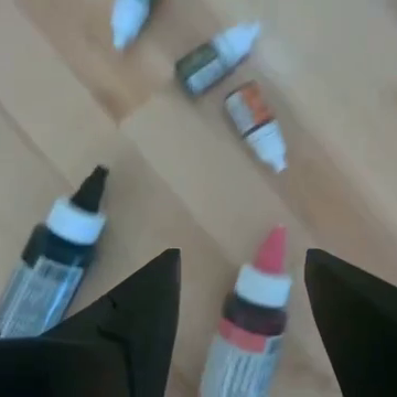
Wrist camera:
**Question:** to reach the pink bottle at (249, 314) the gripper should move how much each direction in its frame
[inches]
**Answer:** 0.4 to the right, then 2.4 down, then 2.0 forward

